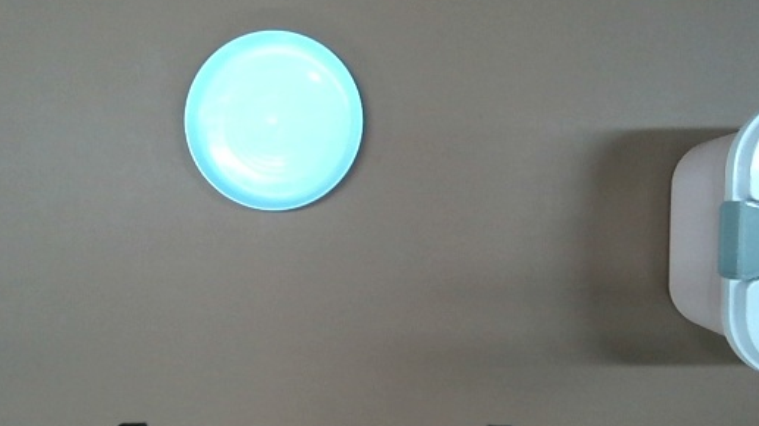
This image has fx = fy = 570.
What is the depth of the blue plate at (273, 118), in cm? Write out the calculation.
Physical size ≈ 18.6 cm
Edges: (273, 31), (273, 210)
Size in the image = 210 - 31 = 179 px
Depth = focal length * physical size / size in the image = 570 * 18.6 / 179 = 59.2 cm
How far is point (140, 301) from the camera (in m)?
0.62
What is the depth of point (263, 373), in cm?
62.3
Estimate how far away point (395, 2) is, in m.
0.60
